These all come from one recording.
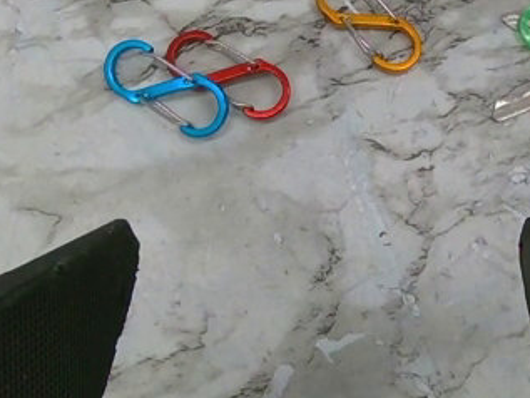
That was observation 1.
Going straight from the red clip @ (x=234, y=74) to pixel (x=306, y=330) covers 0.100 meters.
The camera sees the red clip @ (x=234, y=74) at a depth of 0.253 meters.
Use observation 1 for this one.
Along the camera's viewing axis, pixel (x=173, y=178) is 0.253 meters out.
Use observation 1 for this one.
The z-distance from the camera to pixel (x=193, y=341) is 0.244 meters.
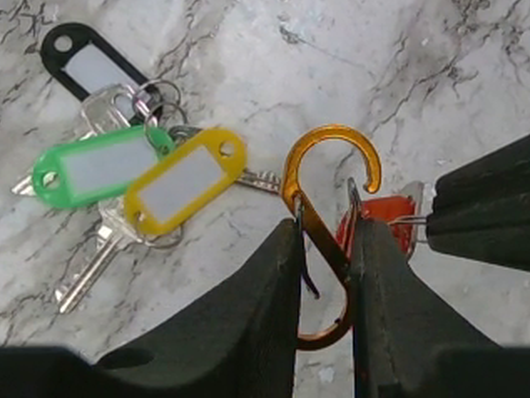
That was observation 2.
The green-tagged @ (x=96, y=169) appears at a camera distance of 0.239 meters.
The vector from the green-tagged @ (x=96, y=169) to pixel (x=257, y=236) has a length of 0.062 meters.
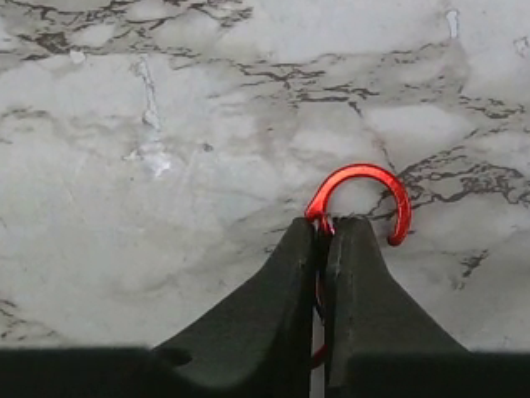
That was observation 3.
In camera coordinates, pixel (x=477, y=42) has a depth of 0.148 meters.
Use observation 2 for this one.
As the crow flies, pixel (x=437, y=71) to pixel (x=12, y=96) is 0.163 meters.
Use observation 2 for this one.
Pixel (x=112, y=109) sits 0.242 meters from the camera.
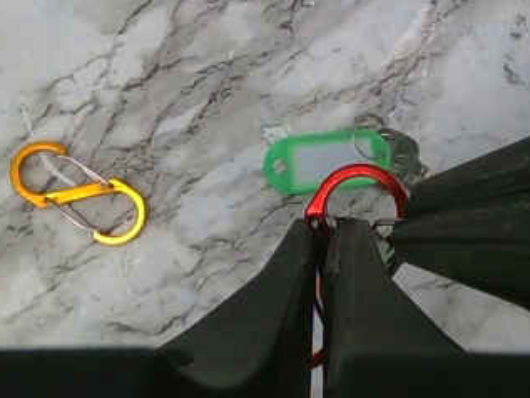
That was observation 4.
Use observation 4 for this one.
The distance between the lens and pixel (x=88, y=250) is 0.251 meters.
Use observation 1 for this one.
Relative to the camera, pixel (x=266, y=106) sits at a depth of 0.257 meters.
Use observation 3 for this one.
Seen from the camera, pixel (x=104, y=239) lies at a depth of 0.161 meters.
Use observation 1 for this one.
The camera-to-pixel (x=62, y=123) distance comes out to 0.257 meters.
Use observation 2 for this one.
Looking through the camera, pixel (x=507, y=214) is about 0.116 meters away.
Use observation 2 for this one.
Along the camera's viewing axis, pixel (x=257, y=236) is 0.251 meters out.
